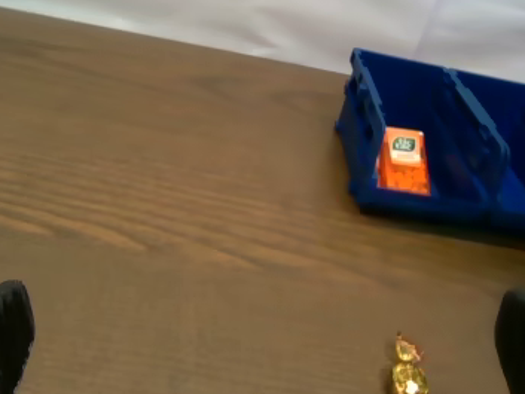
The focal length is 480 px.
Toward which side of the image, left or right, must the gold candy at (408, 379) move to be horizontally centred?
[A] right
[B] left
[B]
If the robot picked up the orange packet at (402, 171), which way would it have to carry it in the image to reach the gold candy at (408, 379), down or up?
[A] up
[B] down
[B]
Does the orange packet at (402, 171) measure over 2 cm across?
[A] Yes
[B] No
[A]
